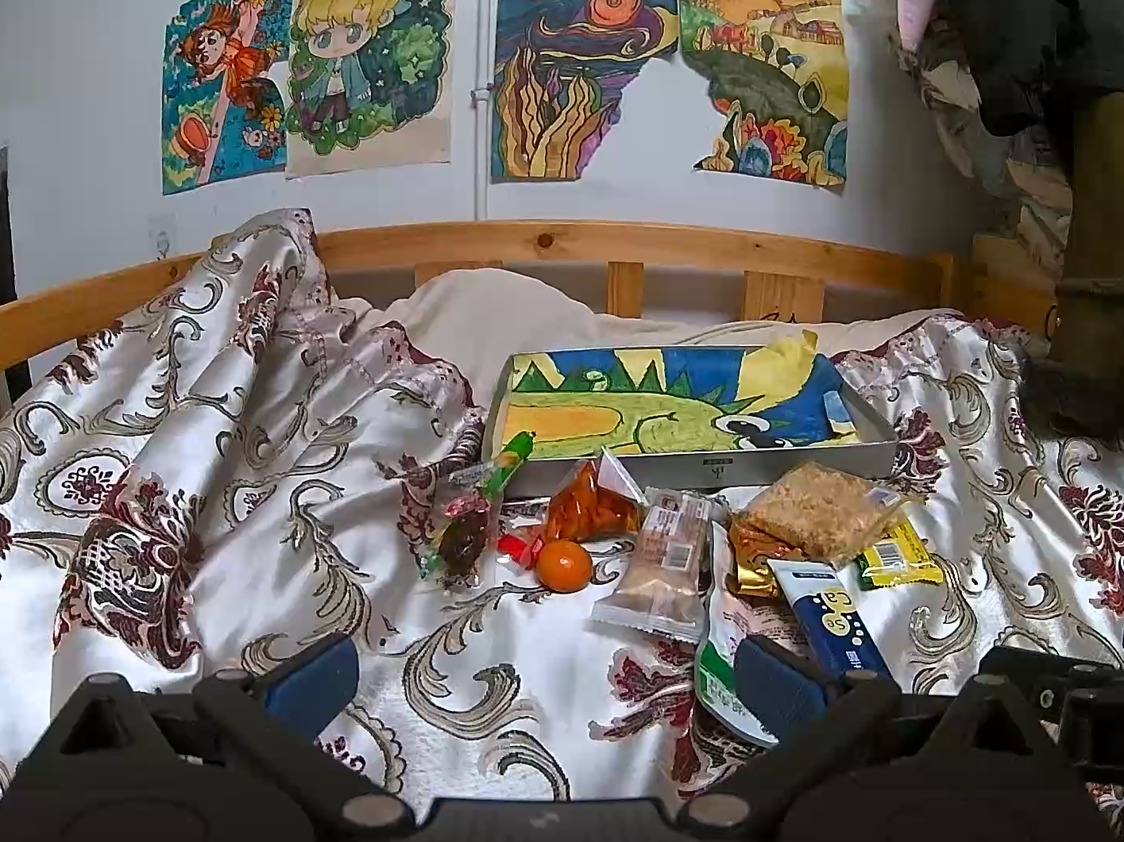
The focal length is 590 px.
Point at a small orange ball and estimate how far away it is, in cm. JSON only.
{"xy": [562, 567], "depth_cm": 35.0}
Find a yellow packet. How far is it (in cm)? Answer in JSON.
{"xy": [898, 560], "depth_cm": 32.6}
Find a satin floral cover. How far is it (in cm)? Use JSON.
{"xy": [249, 485], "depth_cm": 43.6}
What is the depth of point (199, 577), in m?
0.288
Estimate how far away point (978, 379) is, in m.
0.492
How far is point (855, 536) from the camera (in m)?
0.333
